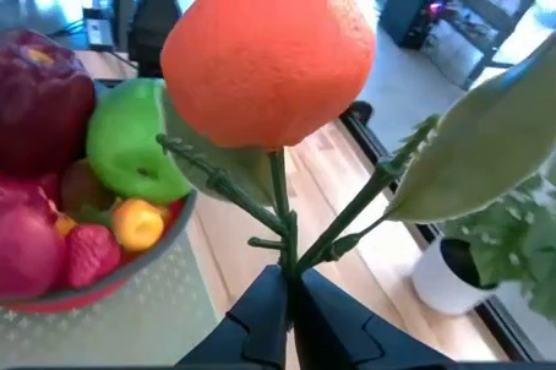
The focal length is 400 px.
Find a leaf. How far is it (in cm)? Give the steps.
Location: (494, 123)
Endpoints: (465, 96), (525, 179)
Span in pixels = sqrt((525 - 465)^2 + (179 - 96)^2) = 102 px
Physical span ≈ 2.3 cm
Distance from the camera = focal length * physical span / span in pixels = 400 * 2.3 / 102 = 9.0 cm
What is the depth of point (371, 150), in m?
0.742
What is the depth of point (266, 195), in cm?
10.9
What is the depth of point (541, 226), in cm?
37.9
